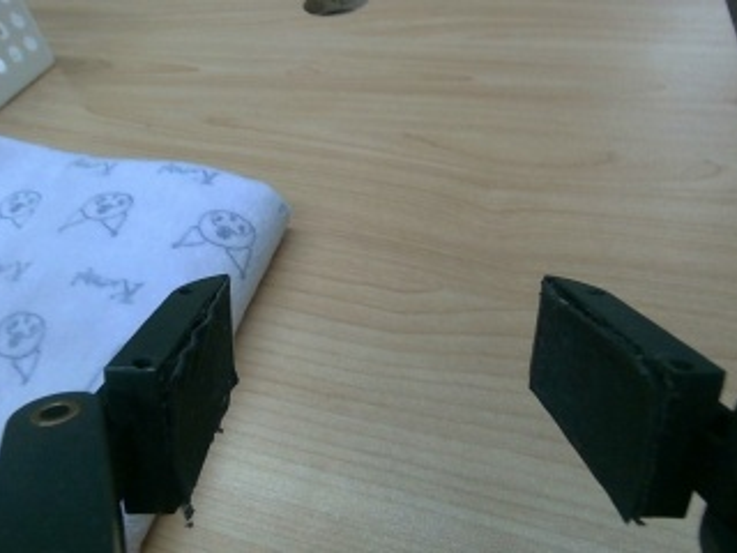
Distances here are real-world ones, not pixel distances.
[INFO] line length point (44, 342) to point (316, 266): 10 centimeters
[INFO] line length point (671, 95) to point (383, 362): 21 centimeters
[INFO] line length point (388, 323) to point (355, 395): 3 centimeters
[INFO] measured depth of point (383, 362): 17 centimeters
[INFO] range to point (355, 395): 17 centimeters
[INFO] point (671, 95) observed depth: 26 centimeters
